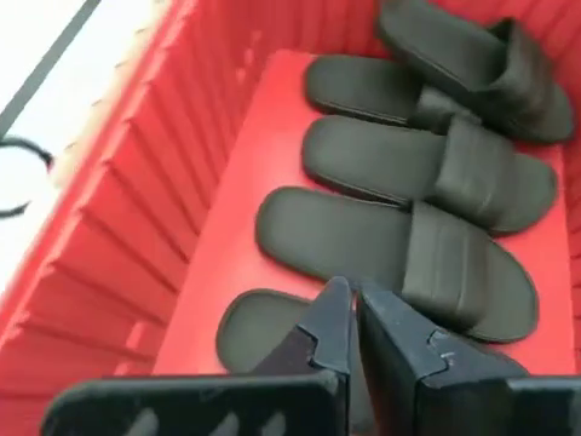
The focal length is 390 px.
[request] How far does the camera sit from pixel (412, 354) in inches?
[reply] It's about 2.5 inches away.
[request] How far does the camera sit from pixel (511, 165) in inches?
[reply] Looks like 15.4 inches.
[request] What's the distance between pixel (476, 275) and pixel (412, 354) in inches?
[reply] Approximately 11.9 inches.
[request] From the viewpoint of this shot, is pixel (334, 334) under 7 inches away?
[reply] Yes
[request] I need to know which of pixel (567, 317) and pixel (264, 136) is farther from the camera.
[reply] Pixel (264, 136) is the more distant one.
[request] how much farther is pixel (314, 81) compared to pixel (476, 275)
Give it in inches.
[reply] I'd say 5.1 inches.
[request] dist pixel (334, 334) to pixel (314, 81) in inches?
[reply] About 16.9 inches, straight-line.
